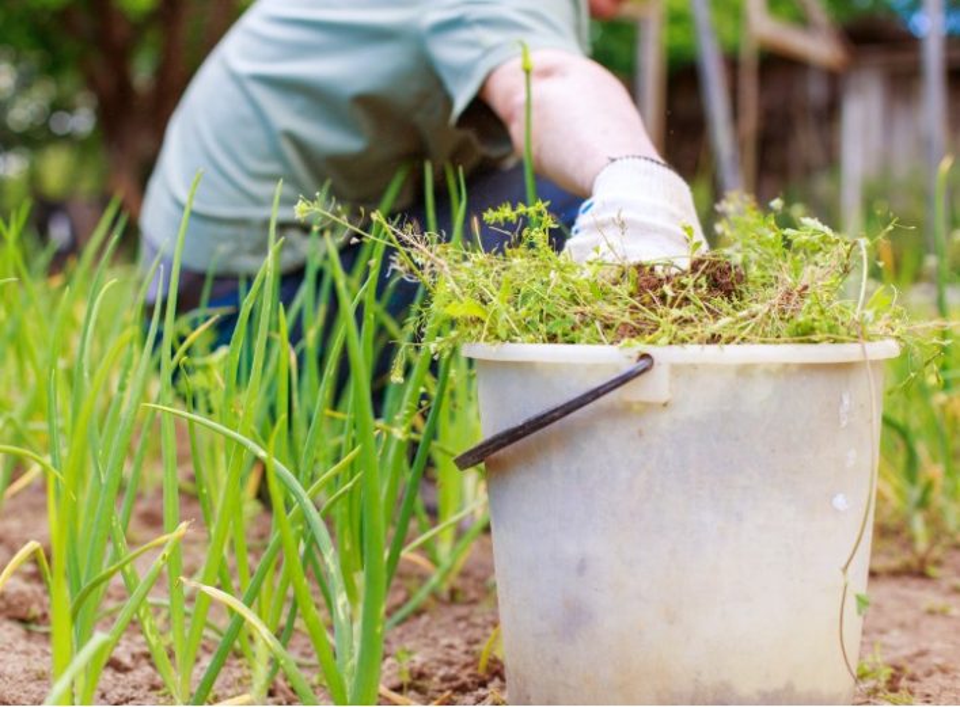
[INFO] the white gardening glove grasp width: 4 inches
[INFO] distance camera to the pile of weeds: 47 inches
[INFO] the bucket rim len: 11 inches
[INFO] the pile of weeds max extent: 14 inches
